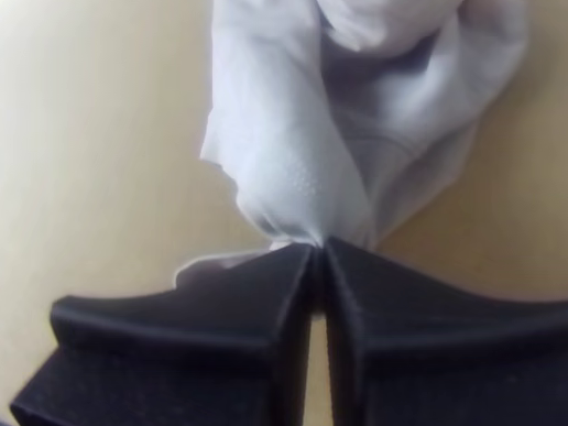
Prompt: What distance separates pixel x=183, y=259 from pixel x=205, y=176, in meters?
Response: 0.050 meters

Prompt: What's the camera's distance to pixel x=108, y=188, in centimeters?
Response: 22.2 centimeters

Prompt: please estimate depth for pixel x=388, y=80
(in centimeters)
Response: 19.8 centimeters

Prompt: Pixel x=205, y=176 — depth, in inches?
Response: 8.7 inches

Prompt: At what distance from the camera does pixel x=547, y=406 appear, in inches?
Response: 1.2 inches

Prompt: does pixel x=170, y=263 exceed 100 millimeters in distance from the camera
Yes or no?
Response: yes

